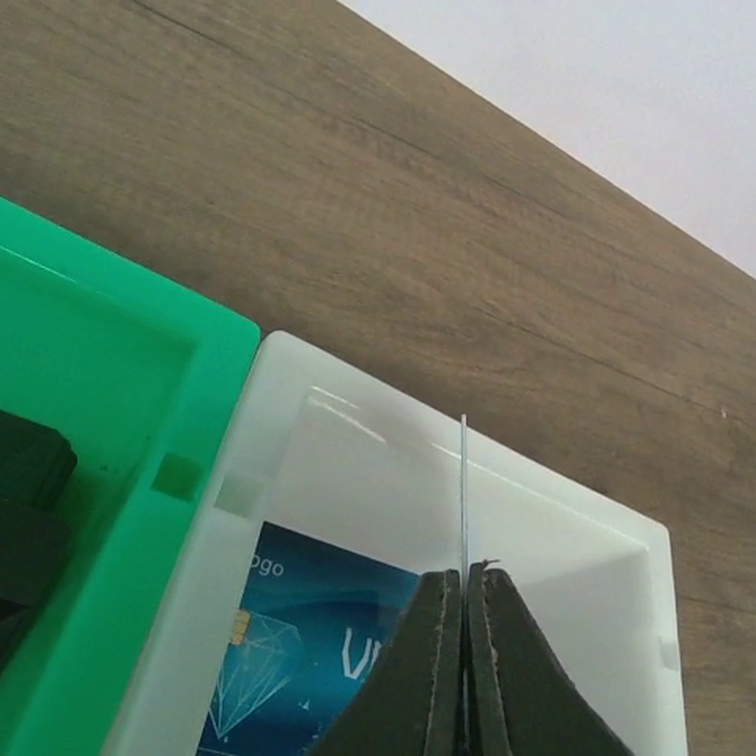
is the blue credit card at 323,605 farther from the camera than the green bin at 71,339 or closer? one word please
farther
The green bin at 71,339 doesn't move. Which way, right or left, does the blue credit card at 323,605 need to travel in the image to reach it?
left
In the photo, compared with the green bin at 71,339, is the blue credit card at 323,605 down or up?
down
